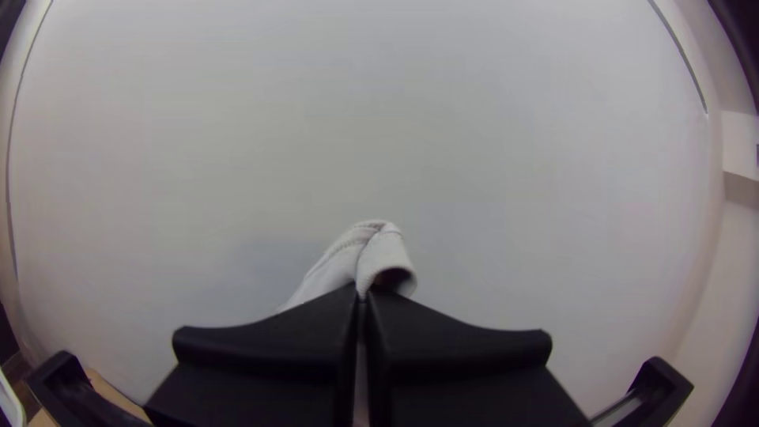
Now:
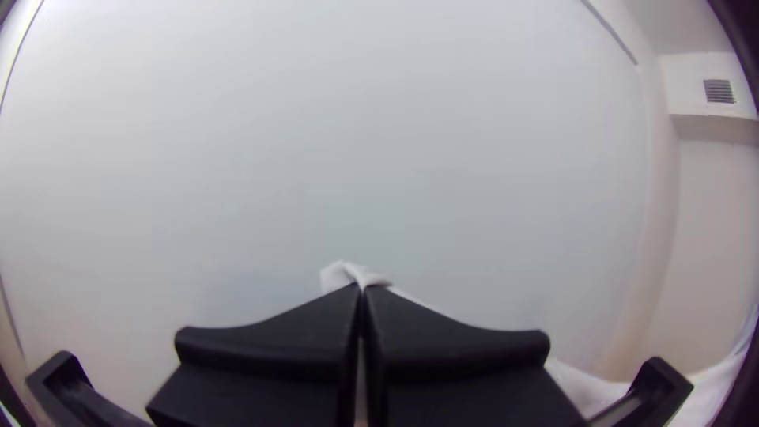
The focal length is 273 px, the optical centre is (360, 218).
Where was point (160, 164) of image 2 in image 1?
[220, 66]
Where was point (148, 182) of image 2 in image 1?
[198, 86]
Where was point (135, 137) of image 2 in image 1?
[195, 34]
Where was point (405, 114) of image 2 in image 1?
[523, 80]
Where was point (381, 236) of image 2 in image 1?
[477, 211]
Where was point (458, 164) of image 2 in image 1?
[563, 151]
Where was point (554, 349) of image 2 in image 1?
[584, 381]
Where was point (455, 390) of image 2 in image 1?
on the gripper
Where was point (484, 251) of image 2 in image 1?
[567, 256]
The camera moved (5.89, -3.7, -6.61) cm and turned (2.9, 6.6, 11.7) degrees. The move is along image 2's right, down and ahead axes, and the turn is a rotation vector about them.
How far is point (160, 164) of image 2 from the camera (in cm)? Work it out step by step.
Match in image 1: (220, 66)
Lens distortion: too large to triangulate
Depth ≈ 26.0 cm
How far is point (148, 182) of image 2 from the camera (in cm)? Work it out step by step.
Match in image 1: (198, 86)
Lens distortion: too large to triangulate
Depth ≈ 25.8 cm
